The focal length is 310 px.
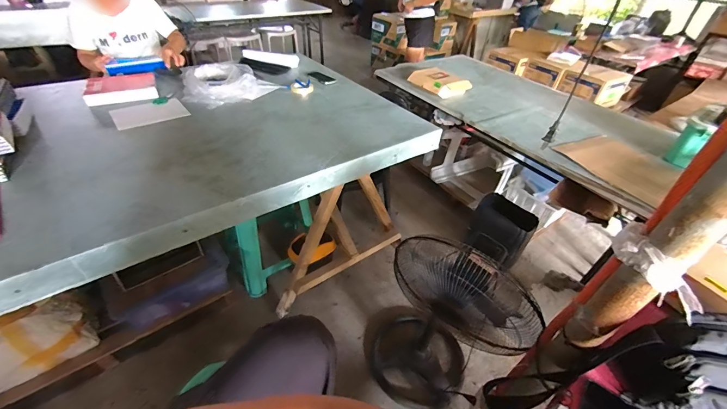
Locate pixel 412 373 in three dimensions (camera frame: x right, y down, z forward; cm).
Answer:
(19.6, 68.4, 126.7)

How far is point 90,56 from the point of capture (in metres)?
1.56

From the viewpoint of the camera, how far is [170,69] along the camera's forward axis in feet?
5.01

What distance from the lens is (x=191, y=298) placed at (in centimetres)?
134.8

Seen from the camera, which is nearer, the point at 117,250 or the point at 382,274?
the point at 117,250

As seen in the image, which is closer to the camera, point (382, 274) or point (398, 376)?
point (398, 376)

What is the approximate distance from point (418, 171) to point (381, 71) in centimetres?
73.1

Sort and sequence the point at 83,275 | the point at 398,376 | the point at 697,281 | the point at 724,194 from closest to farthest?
the point at 724,194 → the point at 697,281 → the point at 83,275 → the point at 398,376

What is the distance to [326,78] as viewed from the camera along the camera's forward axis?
1621 millimetres

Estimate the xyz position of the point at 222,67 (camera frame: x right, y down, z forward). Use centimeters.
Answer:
(-67.7, -65.6, 150.7)

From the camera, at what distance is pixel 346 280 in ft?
5.59

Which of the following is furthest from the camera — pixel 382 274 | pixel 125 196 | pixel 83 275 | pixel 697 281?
pixel 382 274

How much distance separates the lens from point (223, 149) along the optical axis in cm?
103.7

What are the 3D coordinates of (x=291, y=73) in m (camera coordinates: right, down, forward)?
(-0.398, -0.722, 1.733)

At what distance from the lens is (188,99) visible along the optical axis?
1307 mm

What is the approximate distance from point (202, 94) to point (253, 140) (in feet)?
1.37

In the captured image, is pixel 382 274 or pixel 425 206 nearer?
pixel 382 274

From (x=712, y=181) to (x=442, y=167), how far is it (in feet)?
6.09

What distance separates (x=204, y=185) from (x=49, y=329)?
793mm

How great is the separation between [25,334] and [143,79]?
107.4cm

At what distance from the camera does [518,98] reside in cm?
199.5

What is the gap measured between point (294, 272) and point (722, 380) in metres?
1.28

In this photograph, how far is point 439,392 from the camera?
46.77 inches
